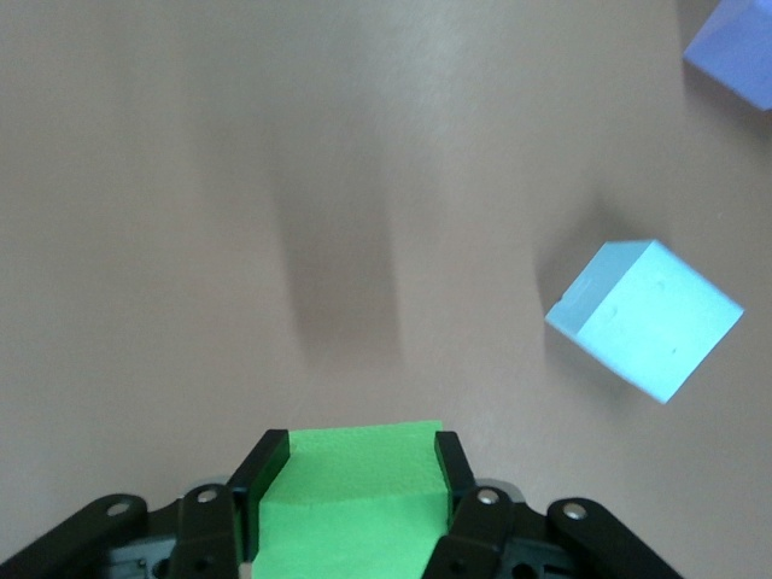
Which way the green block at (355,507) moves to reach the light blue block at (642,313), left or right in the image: right.
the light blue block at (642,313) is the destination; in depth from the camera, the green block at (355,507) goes farther
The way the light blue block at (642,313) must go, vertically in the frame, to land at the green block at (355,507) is down.
